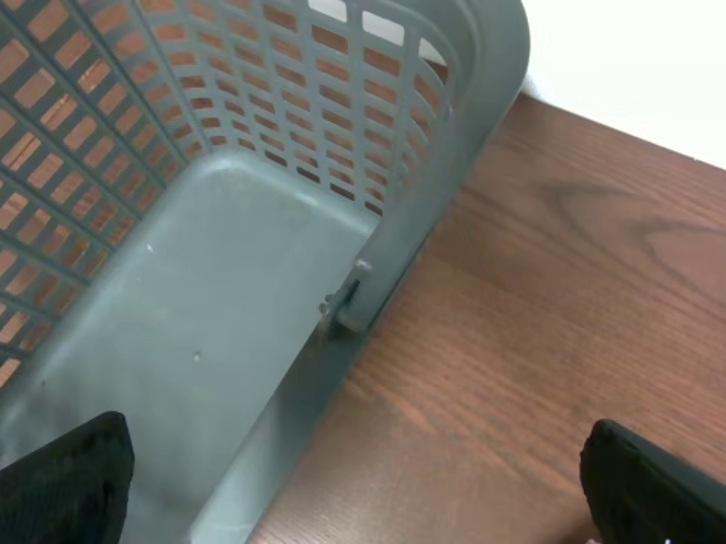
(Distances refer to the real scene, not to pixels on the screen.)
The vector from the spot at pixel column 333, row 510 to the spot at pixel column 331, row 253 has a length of 8.3 in.
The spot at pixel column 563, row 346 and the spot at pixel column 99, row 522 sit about 16.0 in from each other.
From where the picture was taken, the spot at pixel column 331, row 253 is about 17.0 in away.
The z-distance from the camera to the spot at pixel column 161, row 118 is 16.0 in.
